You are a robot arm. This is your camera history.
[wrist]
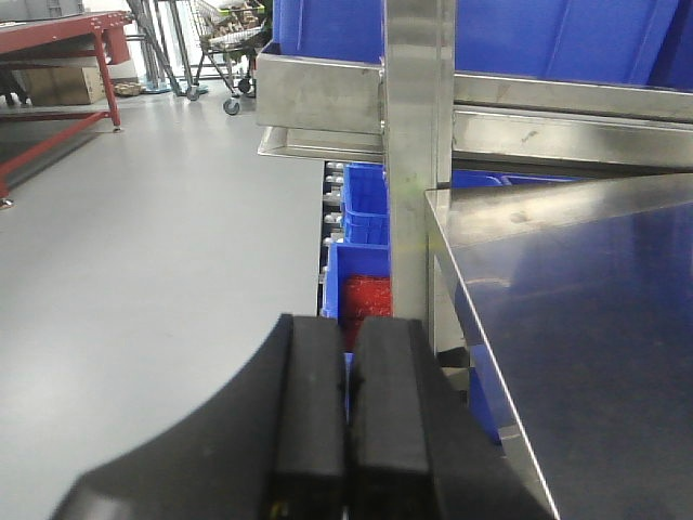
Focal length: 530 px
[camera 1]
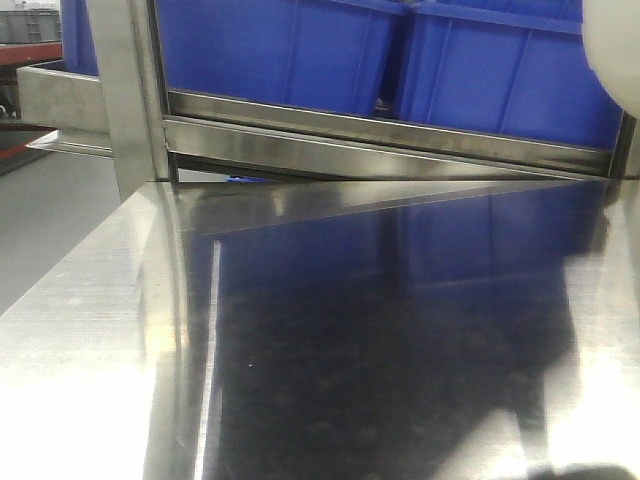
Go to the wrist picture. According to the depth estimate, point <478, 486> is 7.0cm from the camera.
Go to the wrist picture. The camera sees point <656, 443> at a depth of 25.4cm.
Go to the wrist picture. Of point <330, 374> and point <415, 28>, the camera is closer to point <330, 374>.
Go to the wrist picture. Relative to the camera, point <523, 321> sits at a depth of 34.8cm.
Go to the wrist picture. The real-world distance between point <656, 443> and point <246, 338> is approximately 141.4cm.
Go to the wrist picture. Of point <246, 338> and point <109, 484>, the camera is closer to point <109, 484>.
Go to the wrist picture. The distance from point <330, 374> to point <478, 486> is 3.4cm.
